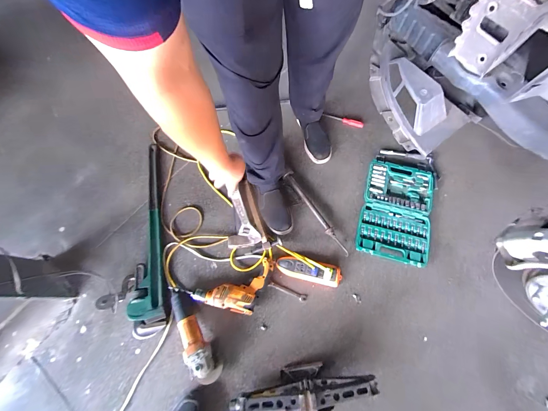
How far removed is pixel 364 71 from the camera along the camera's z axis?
3.772 feet

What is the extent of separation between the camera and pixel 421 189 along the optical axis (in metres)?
0.97

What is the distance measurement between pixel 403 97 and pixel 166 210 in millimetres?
912

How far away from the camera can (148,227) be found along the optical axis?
959mm

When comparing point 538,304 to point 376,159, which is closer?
point 538,304

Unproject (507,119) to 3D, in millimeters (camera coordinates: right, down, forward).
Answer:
(637, -233, 665)

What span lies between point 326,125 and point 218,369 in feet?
3.35

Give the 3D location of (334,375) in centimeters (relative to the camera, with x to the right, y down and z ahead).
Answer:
(19.5, 54.3, 78.0)

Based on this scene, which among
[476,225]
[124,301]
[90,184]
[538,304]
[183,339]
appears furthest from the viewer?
[90,184]

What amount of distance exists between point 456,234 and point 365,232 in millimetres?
368

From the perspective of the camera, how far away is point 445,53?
66.4 cm

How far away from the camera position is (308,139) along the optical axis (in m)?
1.02

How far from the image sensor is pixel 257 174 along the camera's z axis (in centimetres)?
85.2

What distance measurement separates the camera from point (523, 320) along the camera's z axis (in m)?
0.82

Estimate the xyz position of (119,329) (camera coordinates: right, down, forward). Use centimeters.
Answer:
(-54.9, 43.8, 86.4)

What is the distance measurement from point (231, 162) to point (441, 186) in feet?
3.08

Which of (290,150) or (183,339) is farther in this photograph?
(290,150)

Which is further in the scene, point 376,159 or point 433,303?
point 376,159

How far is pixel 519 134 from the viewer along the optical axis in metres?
0.68

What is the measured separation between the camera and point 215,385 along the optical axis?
800 mm

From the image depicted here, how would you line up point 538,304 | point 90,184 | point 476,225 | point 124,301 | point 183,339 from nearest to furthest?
point 538,304
point 183,339
point 124,301
point 476,225
point 90,184

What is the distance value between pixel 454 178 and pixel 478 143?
0.16 meters

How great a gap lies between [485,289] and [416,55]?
0.84m
